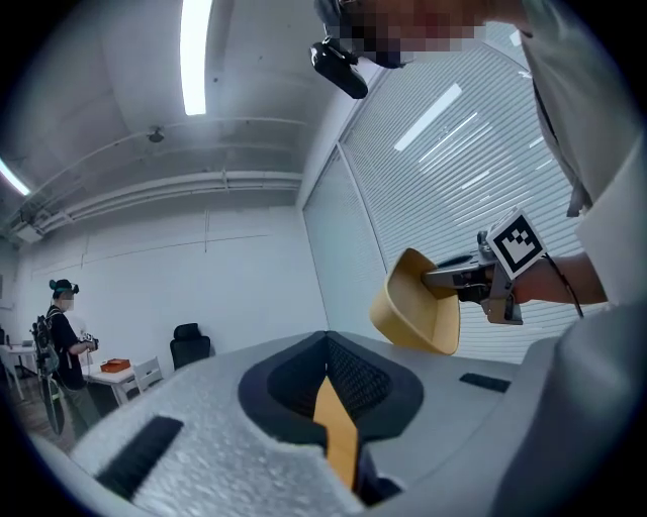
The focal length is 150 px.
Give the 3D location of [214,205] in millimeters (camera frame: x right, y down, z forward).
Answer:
(-1597, -774, 1902)

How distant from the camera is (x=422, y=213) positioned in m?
0.65

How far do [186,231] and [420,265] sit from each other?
2502 millimetres

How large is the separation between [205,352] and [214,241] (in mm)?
1361

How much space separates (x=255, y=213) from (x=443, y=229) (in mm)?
2224

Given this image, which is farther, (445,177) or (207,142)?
(207,142)

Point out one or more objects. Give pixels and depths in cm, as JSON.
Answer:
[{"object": "container", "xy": [418, 302], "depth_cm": 22.4}]

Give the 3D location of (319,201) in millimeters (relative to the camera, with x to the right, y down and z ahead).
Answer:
(-39, -605, 1571)

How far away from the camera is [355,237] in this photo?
1.13 metres

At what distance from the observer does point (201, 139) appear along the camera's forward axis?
143.2cm

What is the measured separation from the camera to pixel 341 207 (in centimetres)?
124.5

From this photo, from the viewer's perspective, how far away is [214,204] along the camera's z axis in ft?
6.26

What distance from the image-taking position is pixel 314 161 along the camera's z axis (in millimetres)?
1506

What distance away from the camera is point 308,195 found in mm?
1763

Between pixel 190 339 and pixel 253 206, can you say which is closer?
pixel 190 339

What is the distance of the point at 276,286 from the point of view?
1873 millimetres

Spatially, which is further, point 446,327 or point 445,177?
point 445,177

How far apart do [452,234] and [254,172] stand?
198.0 cm
